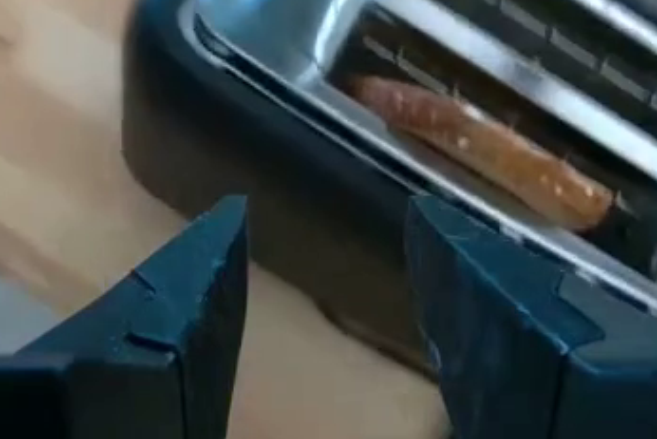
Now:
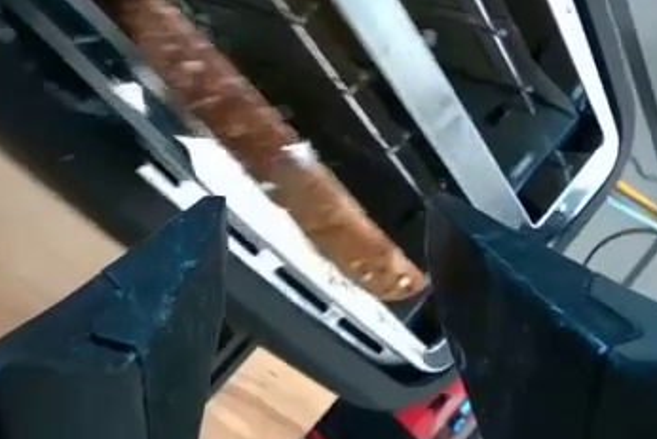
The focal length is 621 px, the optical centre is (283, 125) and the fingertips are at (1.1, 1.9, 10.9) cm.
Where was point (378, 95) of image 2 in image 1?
[534, 123]
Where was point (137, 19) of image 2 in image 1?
[366, 95]
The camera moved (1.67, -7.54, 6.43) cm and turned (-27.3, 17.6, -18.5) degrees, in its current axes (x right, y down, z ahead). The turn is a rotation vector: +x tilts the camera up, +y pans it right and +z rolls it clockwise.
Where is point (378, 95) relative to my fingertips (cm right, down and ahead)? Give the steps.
In image 1: (534, 123)
Lens distortion: small
Without the rotation = (534, 123) rotated by (27.3, -17.6, 18.5) degrees = (380, -127)
Disparity in y = -127 - 95 = -222 px
Pixels from centre = -127 - 125 = -252 px
Depth = (focal length × move down - pixels from centre × move ahead) / disparity = (621 × (-7.54) - (-252) × 6.43) / (-222) = (-4682.34 - (-1620.36)) / (-222) = -3061.98 / (-222) = 13.8 cm
Right of the camera = (x - centre x) × depth / focal length = (378 - 283) × 13.8 / 621 = 2.1 cm
Down from the camera = (y - centre y) × depth / focal length = (95 - 125) × 13.8 / 621 = -0.7 cm
Offset = (right, down, depth) - fingertips = (2.1, -0.7, 13.8) - (1.1, 1.9, 10.9) = (1.0, -2.6, 2.9) cm
Would the fingertips close on that exact spot? no
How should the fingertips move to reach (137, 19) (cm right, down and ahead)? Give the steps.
In image 1: (366, 95)
Lens distortion: small
Without the rotation = (366, 95) rotated by (27.3, -17.6, 18.5) degrees = (231, -231)
Disparity in y = -231 - 19 = -250 px
Pixels from centre = -231 - 125 = -356 px
Depth = (focal length × move down - pixels from centre × move ahead) / disparity = (621 × (-7.54) - (-356) × 6.43) / (-250) = (-4682.34 - (-2289.08)) / (-250) = -2393.26 / (-250) = 9.6 cm
Right of the camera = (x - centre x) × depth / focal length = (137 - 283) × 9.6 / 621 = -2.3 cm
Down from the camera = (y - centre y) × depth / focal length = (19 - 125) × 9.6 / 621 = -1.6 cm
Offset = (right, down, depth) - fingertips = (-2.3, -1.6, 9.6) - (1.1, 1.9, 10.9) = (-3.4, -3.5, -1.3) cm
Would the fingertips close on that exact spot? no
